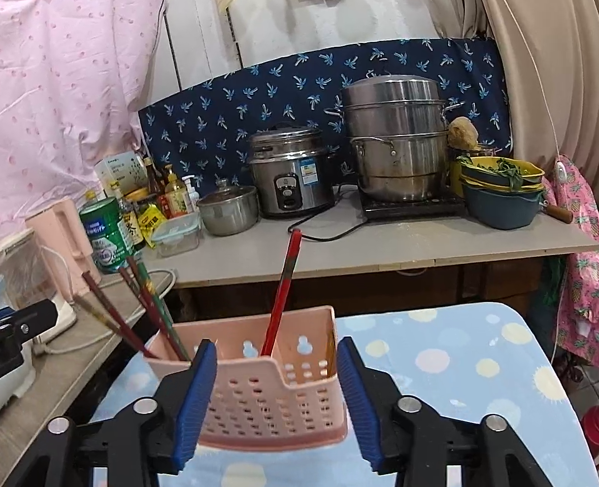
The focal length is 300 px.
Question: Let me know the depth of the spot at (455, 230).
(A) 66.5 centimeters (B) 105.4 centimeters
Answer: (A)

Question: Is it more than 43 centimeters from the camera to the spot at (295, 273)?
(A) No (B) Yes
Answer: (B)

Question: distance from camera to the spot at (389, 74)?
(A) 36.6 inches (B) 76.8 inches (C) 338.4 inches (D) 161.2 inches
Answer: (A)

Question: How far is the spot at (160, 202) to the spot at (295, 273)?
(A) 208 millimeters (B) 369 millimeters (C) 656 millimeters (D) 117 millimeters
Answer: (C)

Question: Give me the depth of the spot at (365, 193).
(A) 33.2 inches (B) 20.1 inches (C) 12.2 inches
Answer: (A)

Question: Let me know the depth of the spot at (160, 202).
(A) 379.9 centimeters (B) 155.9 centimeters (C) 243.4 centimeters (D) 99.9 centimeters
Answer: (D)

